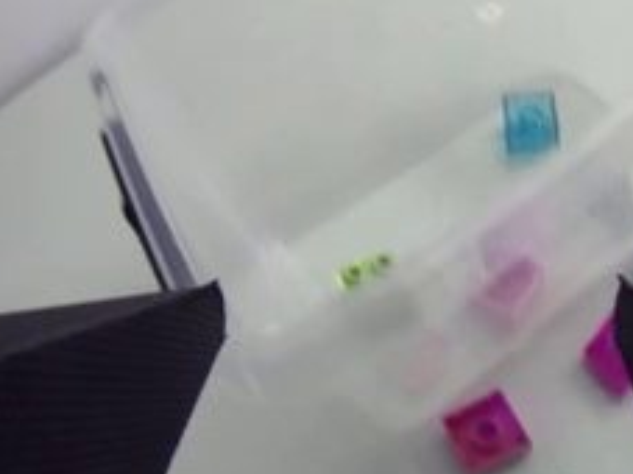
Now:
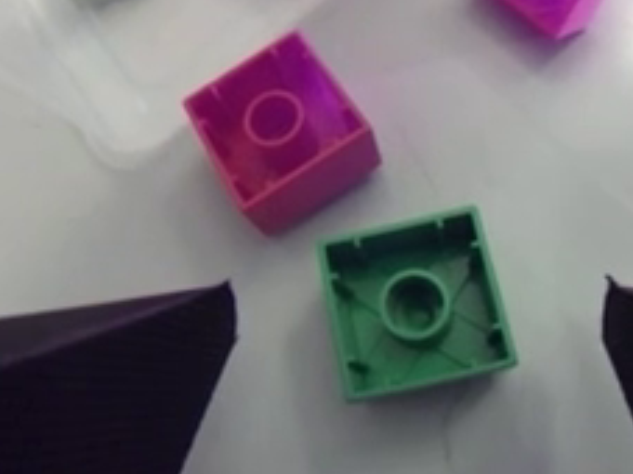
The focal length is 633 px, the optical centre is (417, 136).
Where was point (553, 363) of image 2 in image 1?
out of view
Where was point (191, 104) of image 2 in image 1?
[445, 420]
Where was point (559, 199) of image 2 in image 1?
out of view
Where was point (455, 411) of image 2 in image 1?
out of view
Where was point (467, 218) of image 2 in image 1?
out of view
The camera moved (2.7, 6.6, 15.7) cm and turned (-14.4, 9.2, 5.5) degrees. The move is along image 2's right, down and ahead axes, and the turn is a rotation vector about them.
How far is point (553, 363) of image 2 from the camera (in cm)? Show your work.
In image 1: out of view, so can't triangulate
Depth ≈ 12.7 cm
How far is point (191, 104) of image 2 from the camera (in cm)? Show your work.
In image 1: (445, 420)
Lens distortion: too large to triangulate
Depth ≈ 13.3 cm
